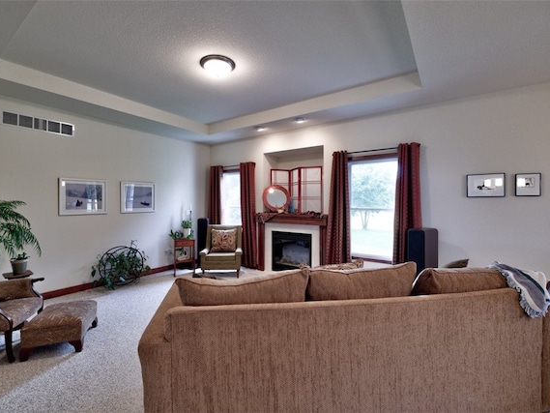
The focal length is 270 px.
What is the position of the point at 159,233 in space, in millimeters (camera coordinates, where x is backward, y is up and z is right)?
(-5002, -512, -2208)

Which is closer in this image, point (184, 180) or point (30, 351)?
point (30, 351)

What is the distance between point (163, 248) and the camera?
16.7ft

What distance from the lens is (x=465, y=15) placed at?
1.93 m

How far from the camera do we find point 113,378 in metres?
1.98

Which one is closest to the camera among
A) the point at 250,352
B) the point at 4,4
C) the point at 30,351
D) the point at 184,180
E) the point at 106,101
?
the point at 250,352

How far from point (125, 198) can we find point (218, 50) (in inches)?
120

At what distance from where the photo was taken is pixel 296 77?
10.5 feet

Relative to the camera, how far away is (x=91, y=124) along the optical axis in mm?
3975

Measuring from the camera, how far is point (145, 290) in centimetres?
396

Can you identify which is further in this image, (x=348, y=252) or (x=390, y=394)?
(x=348, y=252)

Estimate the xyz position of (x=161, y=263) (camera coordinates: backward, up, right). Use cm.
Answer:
(-506, -109, -218)

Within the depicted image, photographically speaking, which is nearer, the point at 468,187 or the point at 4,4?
the point at 4,4

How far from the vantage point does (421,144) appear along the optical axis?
368 centimetres

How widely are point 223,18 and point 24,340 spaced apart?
3.09 m

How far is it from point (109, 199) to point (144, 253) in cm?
113

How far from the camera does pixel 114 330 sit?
2.72m

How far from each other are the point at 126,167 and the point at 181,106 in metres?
1.44

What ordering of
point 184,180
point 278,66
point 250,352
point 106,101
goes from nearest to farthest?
point 250,352
point 278,66
point 106,101
point 184,180

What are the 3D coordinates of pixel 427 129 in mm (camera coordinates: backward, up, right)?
(-3648, 1024, 2011)

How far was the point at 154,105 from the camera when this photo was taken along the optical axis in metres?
4.04

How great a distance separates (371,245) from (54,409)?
12.8 ft

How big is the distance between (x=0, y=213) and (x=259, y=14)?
3.43 m
